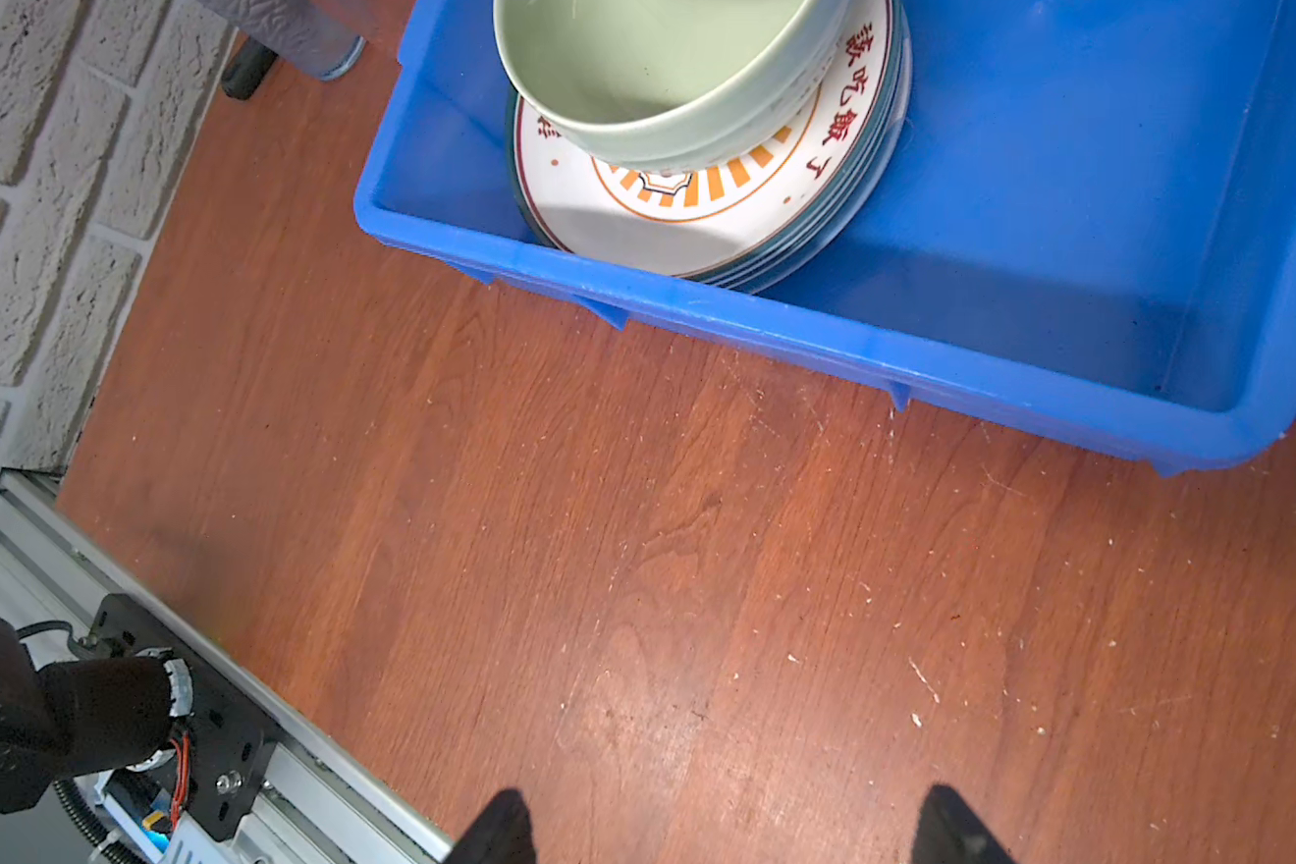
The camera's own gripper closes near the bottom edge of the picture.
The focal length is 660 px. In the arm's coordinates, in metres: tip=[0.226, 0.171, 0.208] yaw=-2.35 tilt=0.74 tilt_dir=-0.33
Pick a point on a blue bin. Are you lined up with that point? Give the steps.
Blue bin: at (1175, 38)
Going straight down, the gripper lands at: (892, 661)
Gap right in the picture ≈ 0.130 m
Gap up in the picture ≈ 0.241 m
Picture right, in the arm's axes = (cos(yaw), sin(yaw)) = (cos(-2.35), sin(-2.35)) = (-0.703, -0.711)
Picture up, in the arm's axes = (-sin(yaw), cos(yaw)) = (0.711, -0.703)
Move = gap right · picture right + gap up · picture up = 0.130 · (-0.703, -0.711) + 0.241 · (0.711, -0.703) = (0.080, -0.262) m
Goal = tip + move = (0.226, 0.171) + (0.080, -0.262) = (0.306, -0.091) m
Distance to move = √(0.080² + (-0.262)²) = 0.274 m
Lined up (within 0.02 m)? 0.274 ≥ 0.02, so no
